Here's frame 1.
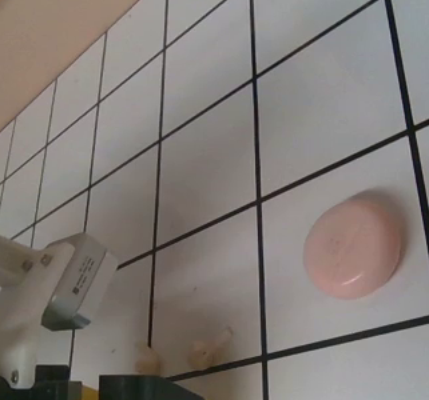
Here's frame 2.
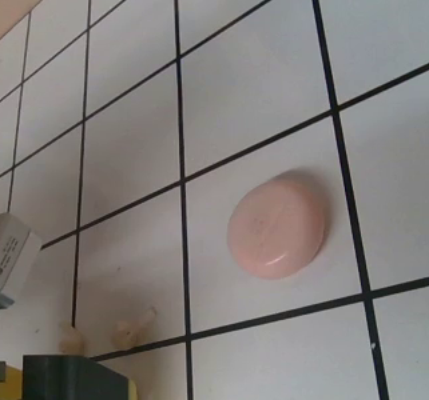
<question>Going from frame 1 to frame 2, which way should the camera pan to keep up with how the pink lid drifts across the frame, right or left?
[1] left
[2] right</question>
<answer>1</answer>
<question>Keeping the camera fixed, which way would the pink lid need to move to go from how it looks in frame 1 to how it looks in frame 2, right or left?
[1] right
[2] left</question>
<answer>2</answer>
